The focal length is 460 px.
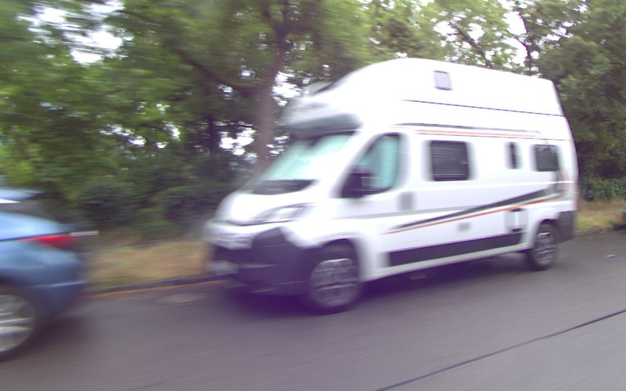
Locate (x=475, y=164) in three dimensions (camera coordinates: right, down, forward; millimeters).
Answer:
(2294, -418, 6317)

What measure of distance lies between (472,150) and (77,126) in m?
9.98

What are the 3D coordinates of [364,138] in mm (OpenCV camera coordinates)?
(612, -643, 5354)

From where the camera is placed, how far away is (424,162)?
5.89 meters

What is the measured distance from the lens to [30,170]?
41.4 ft

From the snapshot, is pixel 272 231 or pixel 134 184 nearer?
pixel 272 231

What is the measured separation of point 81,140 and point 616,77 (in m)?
15.8

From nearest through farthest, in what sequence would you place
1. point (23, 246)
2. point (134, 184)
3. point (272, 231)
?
point (23, 246)
point (272, 231)
point (134, 184)

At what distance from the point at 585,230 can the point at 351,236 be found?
30.4 feet

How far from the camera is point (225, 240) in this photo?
220 inches

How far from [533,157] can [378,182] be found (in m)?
3.24

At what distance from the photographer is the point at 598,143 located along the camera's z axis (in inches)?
889

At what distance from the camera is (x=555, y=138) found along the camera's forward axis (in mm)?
7357

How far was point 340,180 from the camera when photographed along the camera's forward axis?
202 inches

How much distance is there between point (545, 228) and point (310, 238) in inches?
173

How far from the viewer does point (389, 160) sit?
558 centimetres

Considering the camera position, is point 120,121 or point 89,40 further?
point 120,121

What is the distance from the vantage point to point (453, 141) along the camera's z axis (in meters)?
6.16

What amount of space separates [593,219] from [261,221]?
35.8 feet

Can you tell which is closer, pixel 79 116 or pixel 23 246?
pixel 23 246

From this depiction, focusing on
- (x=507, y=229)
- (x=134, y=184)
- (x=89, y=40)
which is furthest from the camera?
(x=134, y=184)

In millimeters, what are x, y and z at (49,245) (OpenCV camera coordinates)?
(-2245, 402, 4125)

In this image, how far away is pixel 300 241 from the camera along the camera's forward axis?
4.88 m
